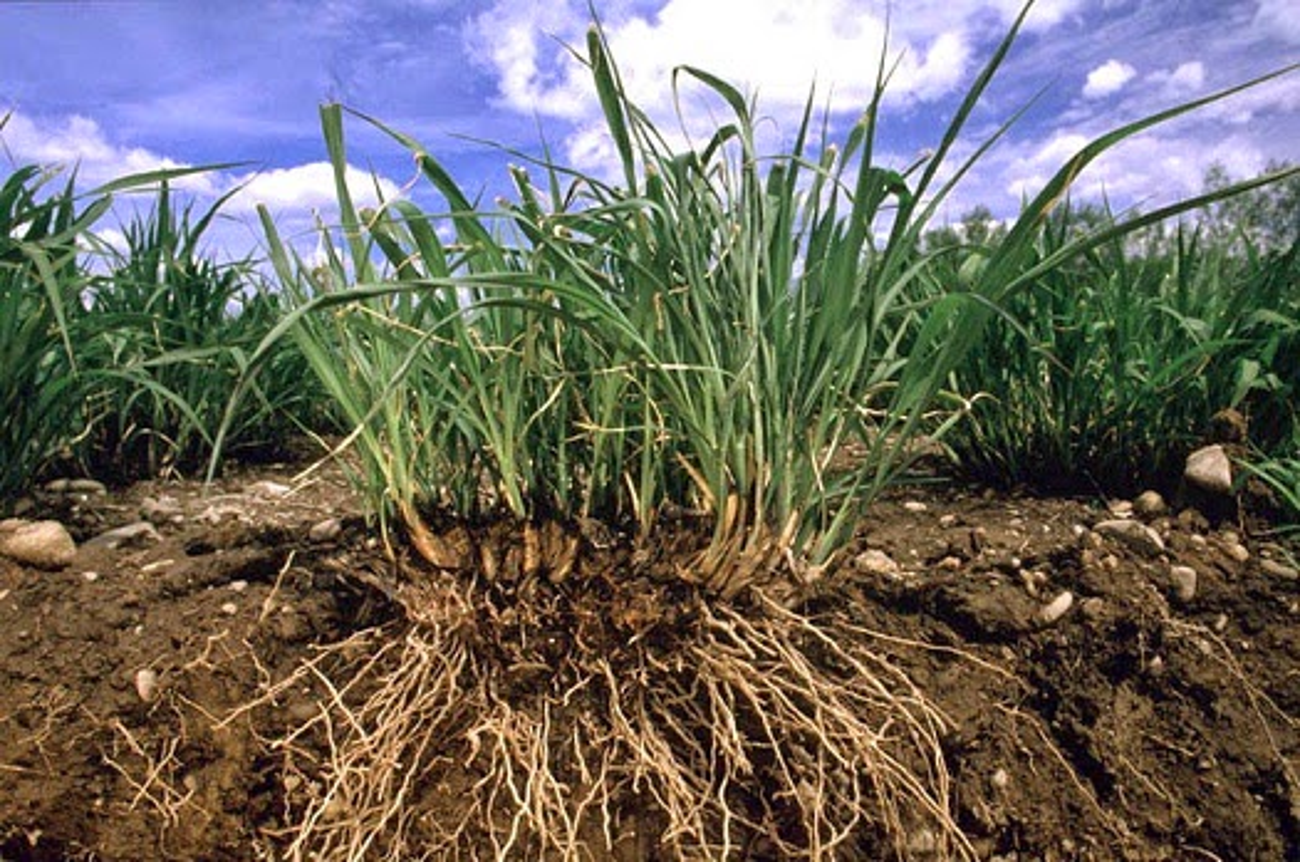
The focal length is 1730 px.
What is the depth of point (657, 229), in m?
2.077
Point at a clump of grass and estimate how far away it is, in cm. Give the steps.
Position in the image: (179, 348)
Edges: (164, 182), (191, 469)
Size in the image = √((191 - 164)² + (469 - 182)²) = 288 px
Physical size ≈ 50.0 cm
Depth = focal length × physical size / size in the image = 1730 × 50.0 / 288 = 300.3 cm
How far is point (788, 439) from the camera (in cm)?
210.2
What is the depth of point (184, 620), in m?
2.238
